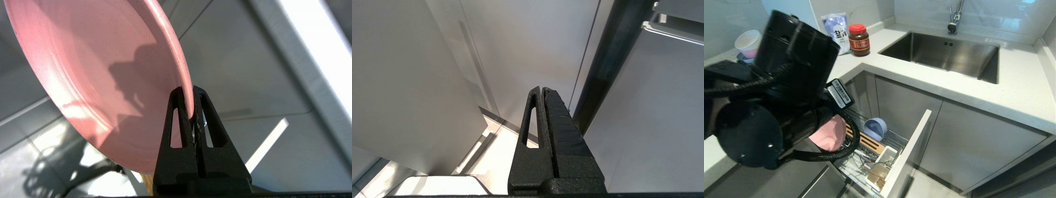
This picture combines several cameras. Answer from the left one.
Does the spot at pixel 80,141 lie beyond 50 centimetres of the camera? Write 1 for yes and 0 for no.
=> 1
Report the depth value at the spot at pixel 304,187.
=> Close to 54.3 centimetres.
